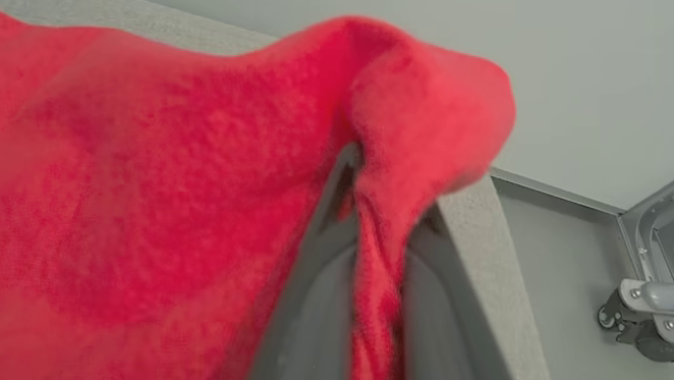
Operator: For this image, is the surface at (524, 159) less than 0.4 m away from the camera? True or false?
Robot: False.
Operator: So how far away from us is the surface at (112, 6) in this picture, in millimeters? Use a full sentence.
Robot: Measured from the camera, the surface at (112, 6) is 247 mm away.
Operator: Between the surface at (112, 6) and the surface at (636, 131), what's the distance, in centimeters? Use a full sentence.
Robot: Taking depth into account, the surface at (112, 6) and the surface at (636, 131) are 69.2 cm apart.
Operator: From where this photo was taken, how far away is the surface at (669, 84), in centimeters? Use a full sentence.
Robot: The camera sees the surface at (669, 84) at a depth of 60.0 cm.
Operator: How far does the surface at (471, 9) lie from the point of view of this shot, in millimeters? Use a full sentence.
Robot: The surface at (471, 9) is at a depth of 518 mm.
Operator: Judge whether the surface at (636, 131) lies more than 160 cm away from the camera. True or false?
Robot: False.
